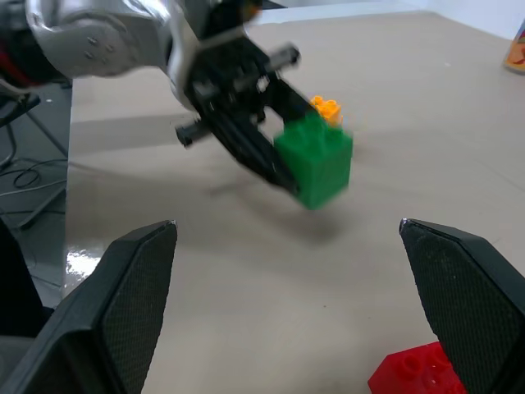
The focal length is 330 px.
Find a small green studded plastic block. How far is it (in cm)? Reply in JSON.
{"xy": [314, 148], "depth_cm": 19.1}
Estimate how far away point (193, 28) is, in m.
0.195
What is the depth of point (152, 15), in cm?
20.4
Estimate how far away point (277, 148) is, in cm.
20.0
